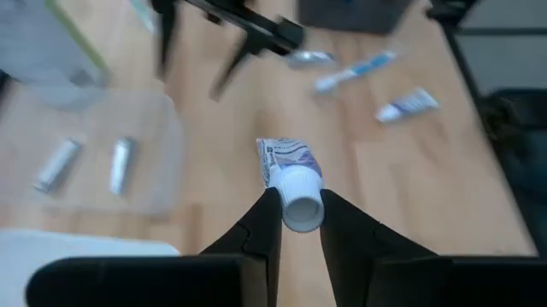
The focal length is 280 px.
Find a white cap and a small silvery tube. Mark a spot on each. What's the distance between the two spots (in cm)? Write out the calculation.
White cap: pixel (297, 182), depth ≈ 10.0 cm
Small silvery tube: pixel (54, 171), depth ≈ 35.8 cm
Difference across the image ≈ 29.8 cm
Depth difference = 35.8 - 10.0 = 25.8 cm
Distance = √(difference across the image² + depth difference²) = √(29.8² + 25.8²) = 39.4 cm
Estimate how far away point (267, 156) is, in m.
0.13
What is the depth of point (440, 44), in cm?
46.9
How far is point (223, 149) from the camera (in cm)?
38.2
